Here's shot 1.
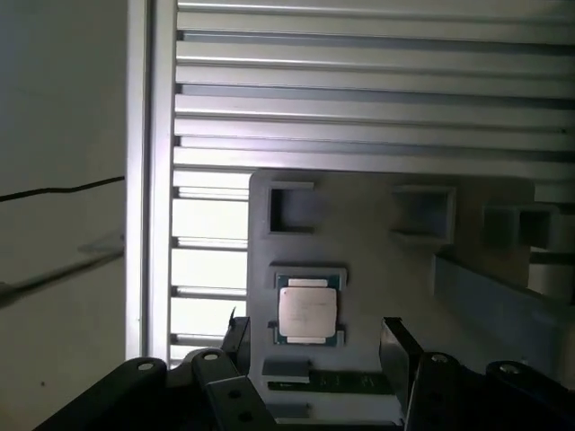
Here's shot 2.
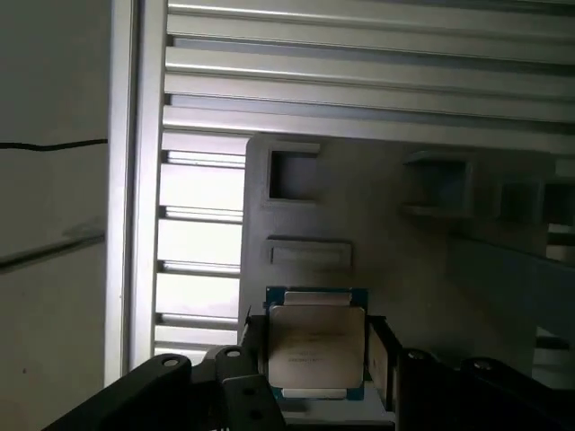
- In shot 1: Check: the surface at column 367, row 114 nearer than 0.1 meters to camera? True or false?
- false
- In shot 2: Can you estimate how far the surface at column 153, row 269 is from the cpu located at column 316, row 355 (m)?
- 0.153 meters
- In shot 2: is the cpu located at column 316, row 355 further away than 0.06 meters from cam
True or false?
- true
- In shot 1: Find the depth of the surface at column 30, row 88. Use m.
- 1.101 meters
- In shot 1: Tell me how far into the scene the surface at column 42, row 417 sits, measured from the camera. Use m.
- 1.199 meters
